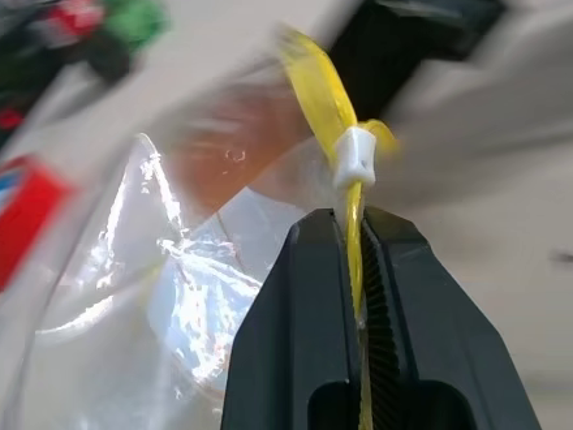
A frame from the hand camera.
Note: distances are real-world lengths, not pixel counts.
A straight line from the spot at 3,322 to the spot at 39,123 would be 348 millimetres long.
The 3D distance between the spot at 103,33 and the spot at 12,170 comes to 175 millimetres.
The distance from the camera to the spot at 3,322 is 347 millimetres.
